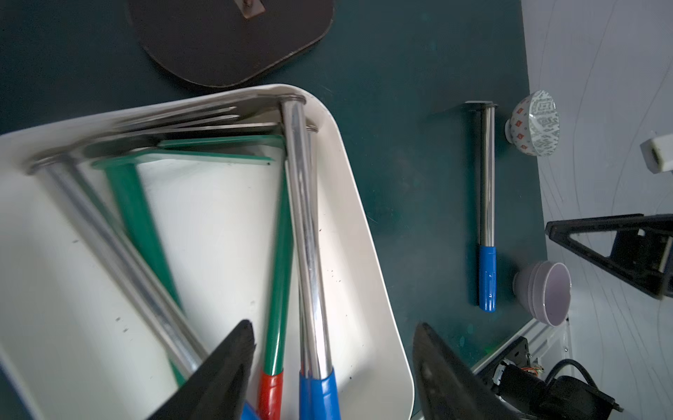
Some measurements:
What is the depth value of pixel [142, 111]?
6.2 inches
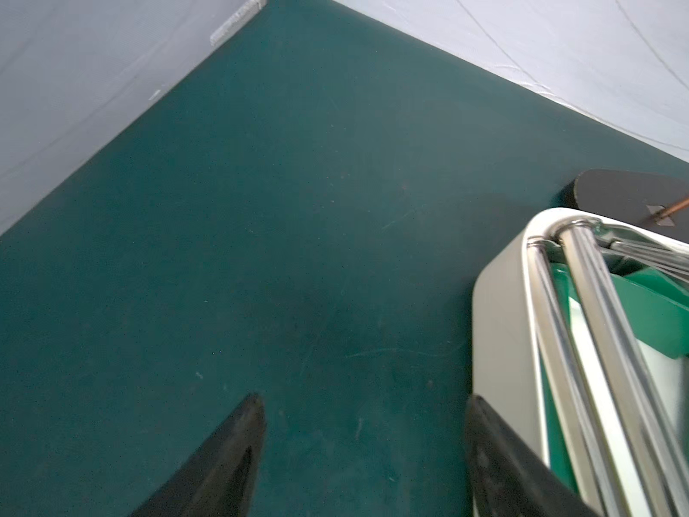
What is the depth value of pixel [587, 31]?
13.5 inches
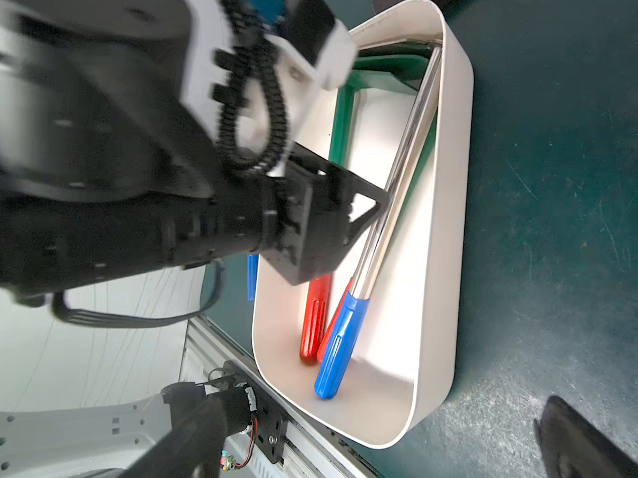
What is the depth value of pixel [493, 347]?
10.2 inches
